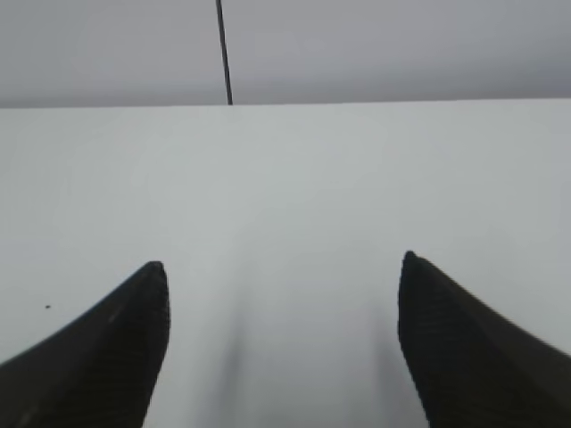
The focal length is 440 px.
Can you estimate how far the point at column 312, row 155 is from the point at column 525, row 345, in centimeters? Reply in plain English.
The distance from the point at column 525, row 345 to the point at column 312, row 155 is 26.8 centimetres.

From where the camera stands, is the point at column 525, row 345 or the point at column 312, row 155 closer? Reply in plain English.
In the depth comparison of the point at column 525, row 345 and the point at column 312, row 155, the closer one is the point at column 525, row 345.

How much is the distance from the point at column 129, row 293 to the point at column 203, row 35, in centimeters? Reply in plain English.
The point at column 203, row 35 lies at a distance from the point at column 129, row 293 of about 31.7 centimetres.

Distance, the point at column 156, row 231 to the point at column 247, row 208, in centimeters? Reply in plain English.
The Euclidean distance from the point at column 156, row 231 to the point at column 247, row 208 measures 6.0 centimetres.

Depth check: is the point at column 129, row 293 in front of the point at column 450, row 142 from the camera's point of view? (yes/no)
Yes.

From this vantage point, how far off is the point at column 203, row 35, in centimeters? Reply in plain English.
Measured from the camera, the point at column 203, row 35 is 37.0 centimetres away.

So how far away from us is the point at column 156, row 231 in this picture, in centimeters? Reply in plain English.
From where the picture was taken, the point at column 156, row 231 is about 27.9 centimetres away.

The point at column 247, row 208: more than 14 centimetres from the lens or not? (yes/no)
Yes.

